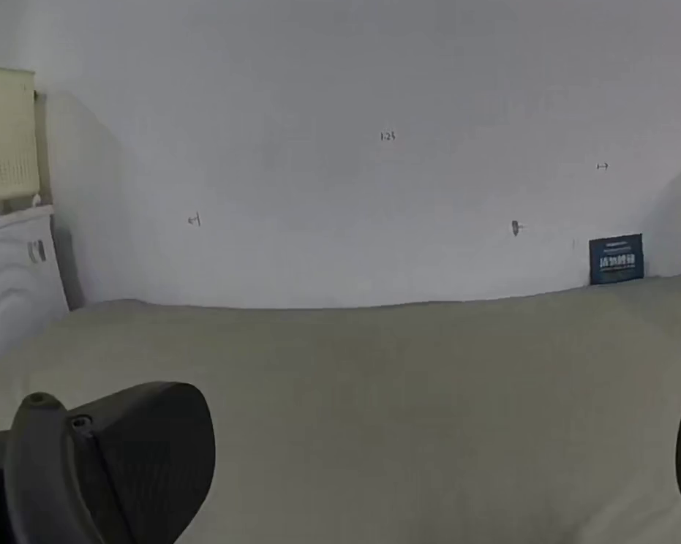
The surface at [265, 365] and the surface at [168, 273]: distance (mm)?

664 mm

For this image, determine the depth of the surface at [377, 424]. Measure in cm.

65.3 cm

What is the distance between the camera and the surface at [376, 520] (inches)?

18.1 in

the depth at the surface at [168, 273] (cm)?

138.1 cm

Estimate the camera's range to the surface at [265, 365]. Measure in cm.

90.2 cm

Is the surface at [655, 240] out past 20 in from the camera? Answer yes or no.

yes

